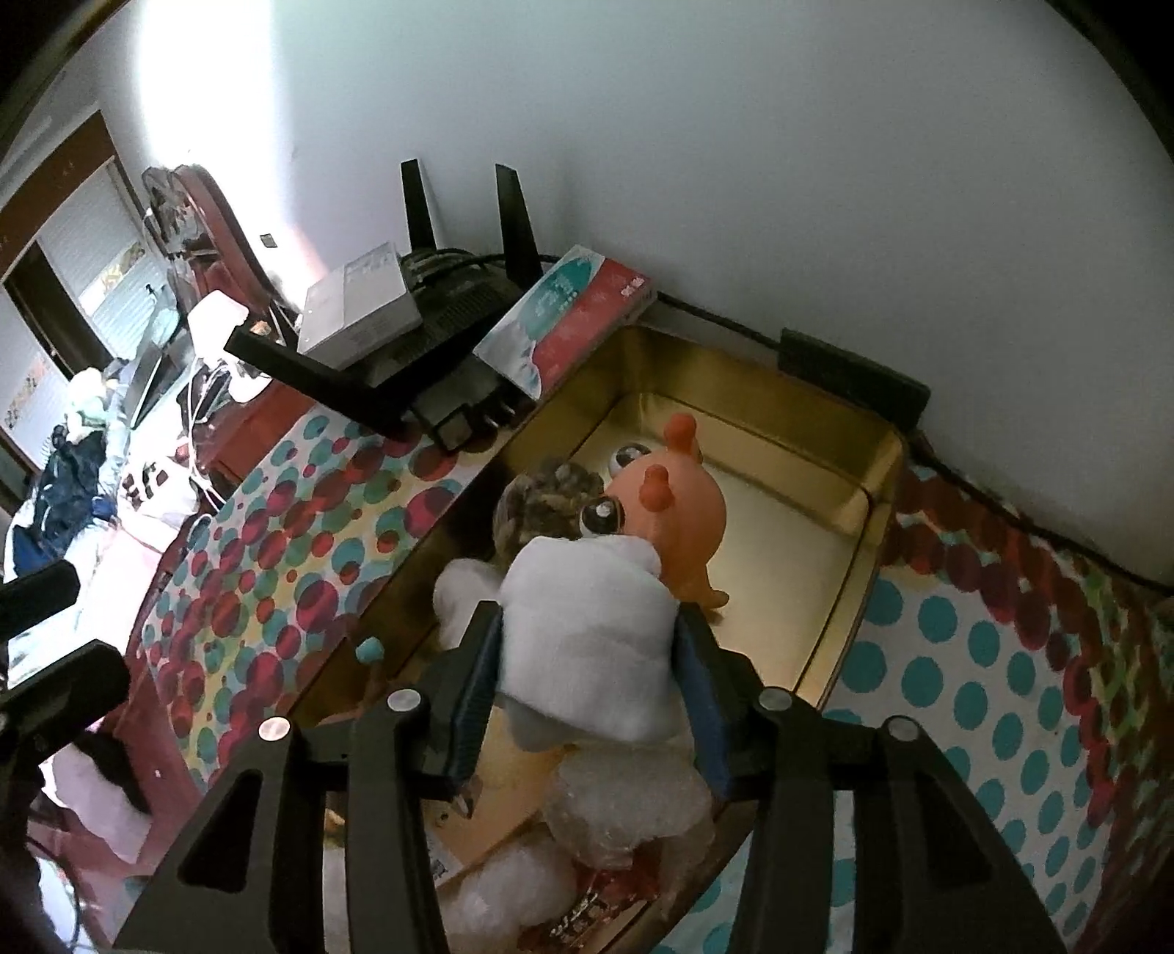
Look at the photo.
the white cloth at column 588, row 610 real width:
1.6 inches
more distant: the orange big-eyed toy or the white cloth at column 588, row 610:
The orange big-eyed toy
the white box at column 360, row 306 vs the gold tin tray nearer:
The gold tin tray
